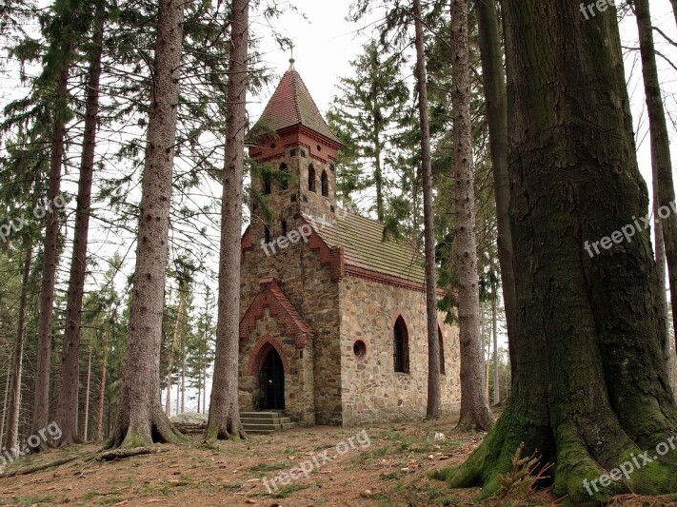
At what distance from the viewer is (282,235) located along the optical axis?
19133 millimetres

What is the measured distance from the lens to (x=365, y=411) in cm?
1738

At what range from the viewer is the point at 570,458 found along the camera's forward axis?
11.4 ft

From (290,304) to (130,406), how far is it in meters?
9.79

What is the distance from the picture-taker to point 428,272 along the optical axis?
15440mm

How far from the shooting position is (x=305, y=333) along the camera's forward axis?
1714cm

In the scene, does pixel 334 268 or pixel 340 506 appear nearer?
pixel 340 506

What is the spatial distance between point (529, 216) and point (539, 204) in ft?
0.38

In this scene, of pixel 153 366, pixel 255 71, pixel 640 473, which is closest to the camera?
pixel 640 473

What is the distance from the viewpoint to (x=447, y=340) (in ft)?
72.1

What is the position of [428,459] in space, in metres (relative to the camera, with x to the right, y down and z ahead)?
(0.93, 2.15, 5.84)

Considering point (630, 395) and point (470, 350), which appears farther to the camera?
point (470, 350)

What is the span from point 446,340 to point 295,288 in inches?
275

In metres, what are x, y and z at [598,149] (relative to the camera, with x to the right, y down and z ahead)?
(1.78, -0.71, 3.84)

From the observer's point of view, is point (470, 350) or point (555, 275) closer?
point (555, 275)

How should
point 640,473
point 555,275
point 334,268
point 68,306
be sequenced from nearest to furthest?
point 640,473 → point 555,275 → point 68,306 → point 334,268

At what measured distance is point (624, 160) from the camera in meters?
3.86

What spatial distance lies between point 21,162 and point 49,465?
9263 mm

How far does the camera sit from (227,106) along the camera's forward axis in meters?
12.8

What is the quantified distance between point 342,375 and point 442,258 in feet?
15.5

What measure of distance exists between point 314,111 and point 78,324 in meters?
11.3

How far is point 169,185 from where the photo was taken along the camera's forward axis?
9.52 m

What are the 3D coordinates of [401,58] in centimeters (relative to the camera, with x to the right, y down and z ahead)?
(157, -487, 1398)
